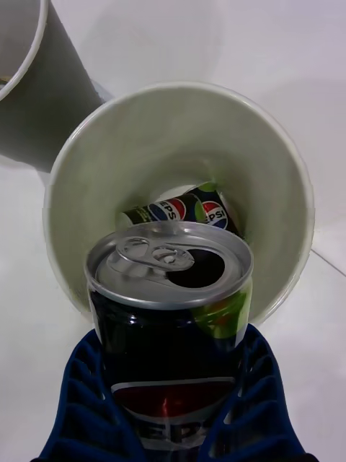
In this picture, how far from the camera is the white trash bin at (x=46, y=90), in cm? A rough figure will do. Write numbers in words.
twenty-eight centimetres

